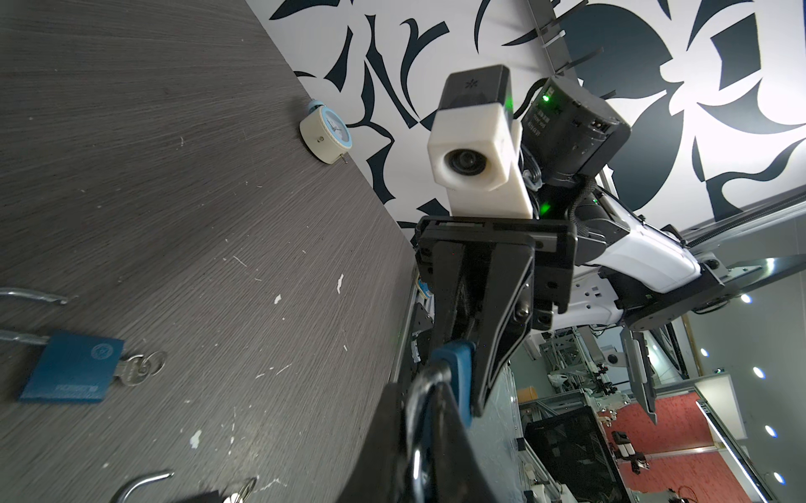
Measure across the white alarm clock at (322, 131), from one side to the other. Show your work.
Actual span ≈ 8.0 cm
Edges: (307, 145), (339, 117)
Span in the image = √((339 − 307)² + (145 − 117)²) = 43 px
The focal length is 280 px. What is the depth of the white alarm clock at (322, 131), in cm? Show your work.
Depth = focal length × actual span / span in the image = 280 × 8.0 / 43 = 52.1 cm
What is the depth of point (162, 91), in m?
0.31
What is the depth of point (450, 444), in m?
0.07
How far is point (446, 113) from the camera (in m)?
0.12
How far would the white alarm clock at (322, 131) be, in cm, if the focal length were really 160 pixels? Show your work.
Depth = focal length × actual span / span in the image = 160 × 8.0 / 43 = 29.8 cm
